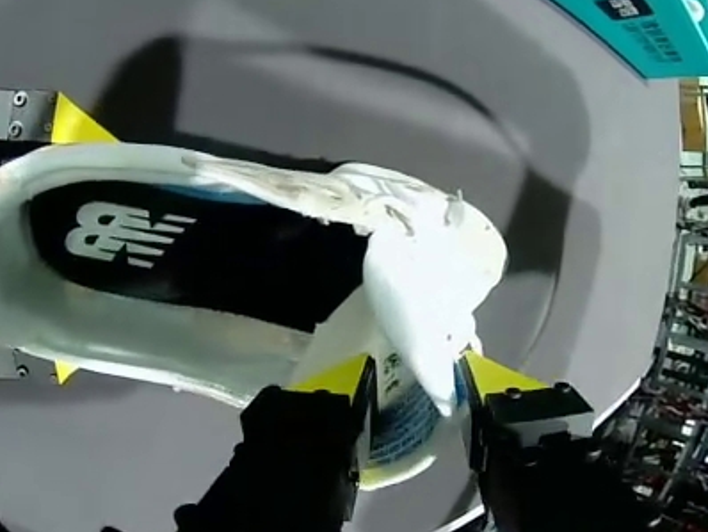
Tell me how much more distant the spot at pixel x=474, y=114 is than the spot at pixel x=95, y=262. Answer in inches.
Looks like 5.0 inches.

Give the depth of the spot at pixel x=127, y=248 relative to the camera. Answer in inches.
That's 5.7 inches.

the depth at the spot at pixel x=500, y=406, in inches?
Approximately 3.3 inches.

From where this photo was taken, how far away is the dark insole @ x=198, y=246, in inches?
Its depth is about 6.3 inches.

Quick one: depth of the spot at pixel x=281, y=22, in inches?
Estimated at 7.4 inches.

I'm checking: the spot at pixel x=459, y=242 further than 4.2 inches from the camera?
Yes.

